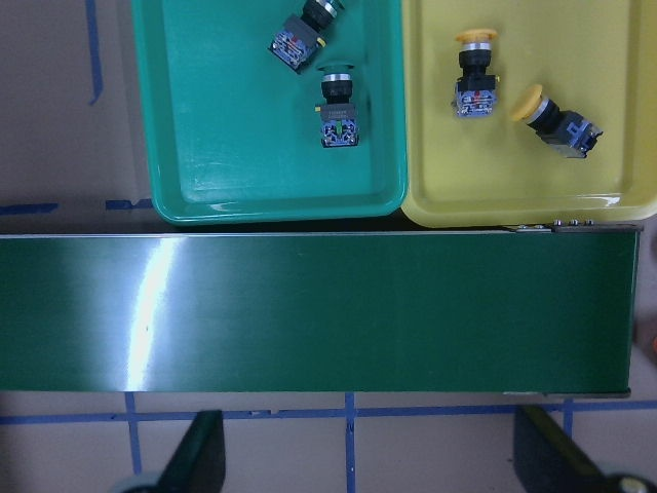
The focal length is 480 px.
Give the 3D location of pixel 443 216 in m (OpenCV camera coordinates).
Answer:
(0.109, -0.029, 0.460)

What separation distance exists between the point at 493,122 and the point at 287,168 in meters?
0.210

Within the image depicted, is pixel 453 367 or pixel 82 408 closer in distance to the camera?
pixel 453 367

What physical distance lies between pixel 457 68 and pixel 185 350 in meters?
0.377

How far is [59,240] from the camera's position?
43.4 centimetres

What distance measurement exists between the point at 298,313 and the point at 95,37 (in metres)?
0.341

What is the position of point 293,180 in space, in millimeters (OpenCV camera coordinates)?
(-38, -68, 486)

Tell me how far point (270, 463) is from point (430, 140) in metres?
0.393

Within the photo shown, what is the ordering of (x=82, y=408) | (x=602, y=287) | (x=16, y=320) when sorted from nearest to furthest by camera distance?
(x=602, y=287)
(x=16, y=320)
(x=82, y=408)

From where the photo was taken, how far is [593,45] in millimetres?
458

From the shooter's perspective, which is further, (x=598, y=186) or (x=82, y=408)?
(x=82, y=408)

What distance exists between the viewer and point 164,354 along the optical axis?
0.448 metres

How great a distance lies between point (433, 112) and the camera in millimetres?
475

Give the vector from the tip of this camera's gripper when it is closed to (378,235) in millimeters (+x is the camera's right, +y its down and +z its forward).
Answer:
(31, -67, 264)

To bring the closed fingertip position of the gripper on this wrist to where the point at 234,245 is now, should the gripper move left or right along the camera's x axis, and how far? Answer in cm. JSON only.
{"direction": "left", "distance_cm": 9.8}

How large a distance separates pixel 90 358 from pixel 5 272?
0.367 feet

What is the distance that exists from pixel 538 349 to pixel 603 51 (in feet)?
0.960

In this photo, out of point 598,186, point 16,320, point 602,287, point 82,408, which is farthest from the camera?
point 82,408

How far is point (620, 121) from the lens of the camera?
1.538ft

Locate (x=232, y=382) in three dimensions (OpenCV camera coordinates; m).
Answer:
(-0.092, 0.128, 0.448)

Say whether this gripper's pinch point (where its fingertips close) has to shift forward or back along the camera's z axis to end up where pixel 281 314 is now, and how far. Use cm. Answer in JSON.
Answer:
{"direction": "forward", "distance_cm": 27.7}

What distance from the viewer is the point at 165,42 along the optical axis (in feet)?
1.541

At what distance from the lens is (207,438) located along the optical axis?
12.9 centimetres

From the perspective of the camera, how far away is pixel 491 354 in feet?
1.420

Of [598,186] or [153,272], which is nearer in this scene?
[153,272]

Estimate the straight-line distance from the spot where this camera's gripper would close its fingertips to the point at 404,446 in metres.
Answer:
0.409

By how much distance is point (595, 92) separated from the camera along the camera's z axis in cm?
46.5
